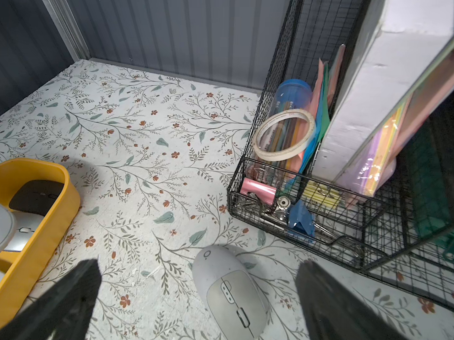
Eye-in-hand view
Compute the x-y correction (end-effector frame, no approach) needed to point the gripper at the mouse at (231, 295). Use a full sentence.
You point straight at the mouse at (231, 295) after moving 3.4cm to the right and 15.9cm down.
From the fingertips, how far forward (along the gripper axis) is the mouse at (231, 295)? Use a full sentence.
Looking down the gripper's axis, the fingertips are behind the mouse at (231, 295) by 8.6cm.
